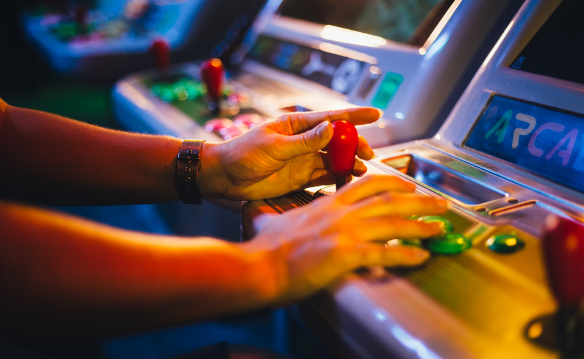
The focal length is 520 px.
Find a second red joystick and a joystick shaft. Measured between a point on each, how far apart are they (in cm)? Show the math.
Second red joystick: pixel (342, 151), depth ≈ 39.8 cm
Joystick shaft: pixel (213, 81), depth ≈ 64.4 cm
Difference across the image ≈ 17.0 cm
Depth difference = 64.4 - 39.8 = 24.6 cm
Straight-line distance = √(difference across the image² + depth difference²) = √(17.0² + 24.6²) = 29.9 cm
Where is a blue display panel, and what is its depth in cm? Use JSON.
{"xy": [308, 63], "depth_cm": 70.2}
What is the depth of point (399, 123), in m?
0.543
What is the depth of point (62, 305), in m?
0.285
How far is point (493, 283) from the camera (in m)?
0.313
